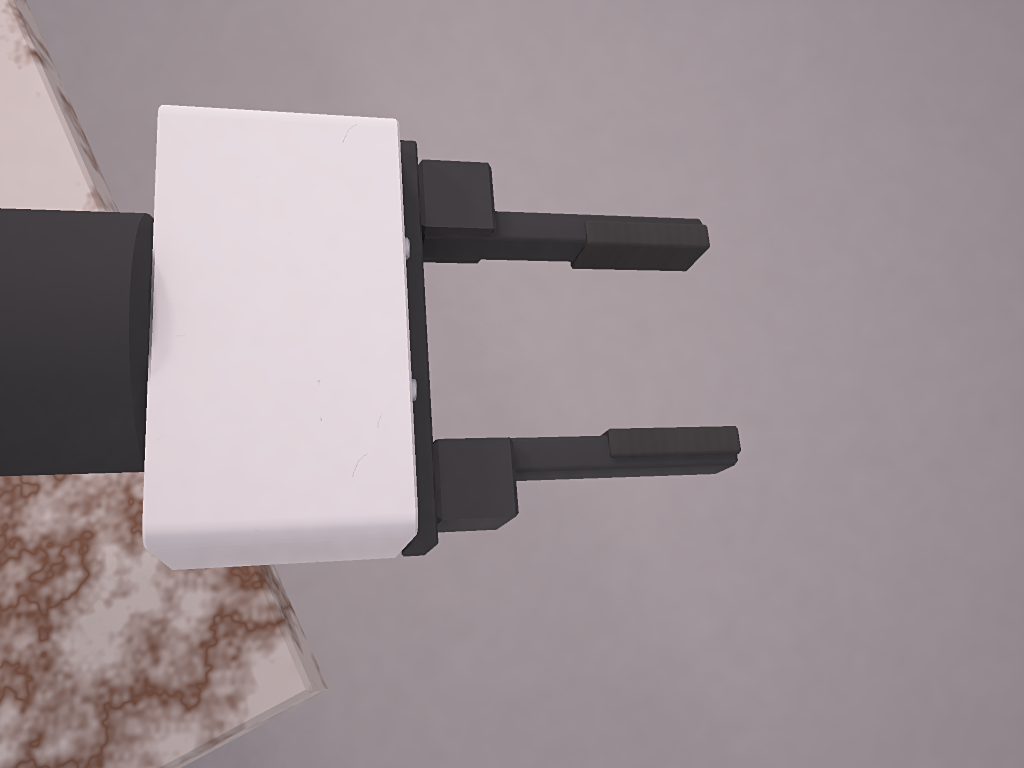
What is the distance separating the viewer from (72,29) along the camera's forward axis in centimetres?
133.8

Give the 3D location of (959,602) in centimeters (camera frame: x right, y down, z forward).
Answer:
(54.2, 26.5, 109.4)

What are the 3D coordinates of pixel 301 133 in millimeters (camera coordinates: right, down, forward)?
(-48, -57, 204)

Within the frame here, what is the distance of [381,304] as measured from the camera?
196 mm

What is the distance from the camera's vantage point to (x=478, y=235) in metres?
0.23

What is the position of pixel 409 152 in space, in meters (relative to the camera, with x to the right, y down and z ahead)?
(-0.025, -0.057, 0.224)

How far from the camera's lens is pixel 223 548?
18.1 cm

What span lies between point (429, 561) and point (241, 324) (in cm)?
95.5

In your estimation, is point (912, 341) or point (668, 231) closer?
point (668, 231)

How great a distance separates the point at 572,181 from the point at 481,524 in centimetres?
109.9

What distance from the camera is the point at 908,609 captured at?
3.582 ft

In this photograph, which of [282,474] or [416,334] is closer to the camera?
[282,474]

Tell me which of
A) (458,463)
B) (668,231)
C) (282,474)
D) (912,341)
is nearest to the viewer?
(282,474)

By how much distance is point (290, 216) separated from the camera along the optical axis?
0.20 m

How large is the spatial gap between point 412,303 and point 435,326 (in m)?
0.99

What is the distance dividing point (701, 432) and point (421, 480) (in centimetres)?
7.1

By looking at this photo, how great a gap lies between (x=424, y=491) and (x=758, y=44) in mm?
1291

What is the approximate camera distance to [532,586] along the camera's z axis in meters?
1.10

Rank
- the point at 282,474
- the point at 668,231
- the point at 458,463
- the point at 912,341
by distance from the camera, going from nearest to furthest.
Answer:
1. the point at 282,474
2. the point at 458,463
3. the point at 668,231
4. the point at 912,341

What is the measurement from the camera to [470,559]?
111.3cm

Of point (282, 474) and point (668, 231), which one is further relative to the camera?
point (668, 231)

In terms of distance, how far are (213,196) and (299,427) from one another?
0.179 feet

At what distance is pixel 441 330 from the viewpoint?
1.20 m
